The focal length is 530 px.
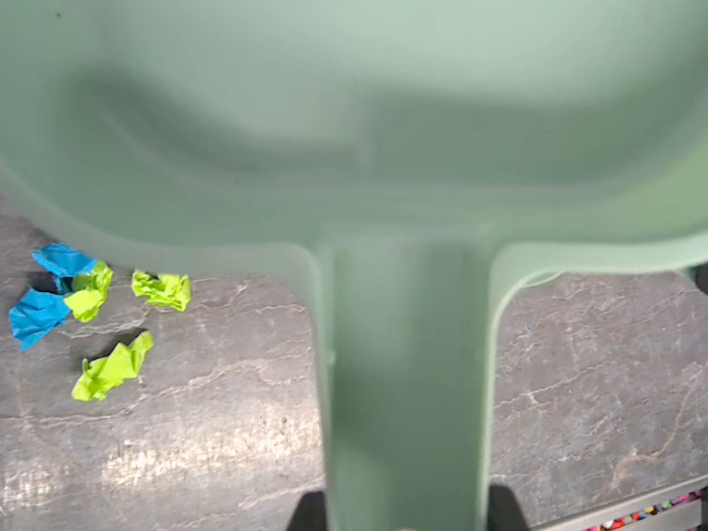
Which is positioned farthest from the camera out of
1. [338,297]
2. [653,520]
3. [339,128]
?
[653,520]

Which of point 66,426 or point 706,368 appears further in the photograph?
point 706,368

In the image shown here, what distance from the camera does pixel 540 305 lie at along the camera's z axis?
14.85 inches

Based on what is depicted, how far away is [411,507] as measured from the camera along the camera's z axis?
8.2 centimetres

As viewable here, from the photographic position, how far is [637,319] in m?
0.413

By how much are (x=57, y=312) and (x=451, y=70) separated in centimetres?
23.9

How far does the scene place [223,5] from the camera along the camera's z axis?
0.098 meters

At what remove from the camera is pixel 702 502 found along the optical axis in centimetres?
46.4

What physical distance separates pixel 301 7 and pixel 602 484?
1.404ft

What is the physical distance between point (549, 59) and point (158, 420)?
26.7cm

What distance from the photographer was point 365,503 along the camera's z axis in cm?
8.2

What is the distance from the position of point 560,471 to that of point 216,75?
1.269ft

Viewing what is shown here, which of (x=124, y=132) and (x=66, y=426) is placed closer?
(x=124, y=132)

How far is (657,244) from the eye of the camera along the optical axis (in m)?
0.071

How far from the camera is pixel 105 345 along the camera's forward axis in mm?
281

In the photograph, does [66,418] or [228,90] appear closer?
[228,90]

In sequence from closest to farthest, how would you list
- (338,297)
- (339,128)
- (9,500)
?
(338,297) → (339,128) → (9,500)

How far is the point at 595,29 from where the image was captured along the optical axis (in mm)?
89

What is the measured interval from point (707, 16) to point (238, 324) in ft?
0.854

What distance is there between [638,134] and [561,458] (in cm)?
35.6

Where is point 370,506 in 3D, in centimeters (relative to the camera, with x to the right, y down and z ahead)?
(0.3, 3.3, 8.2)

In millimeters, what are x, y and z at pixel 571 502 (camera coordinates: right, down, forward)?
(164, 164, 402)

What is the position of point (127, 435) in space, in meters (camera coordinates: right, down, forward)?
(-0.114, 0.080, 0.289)
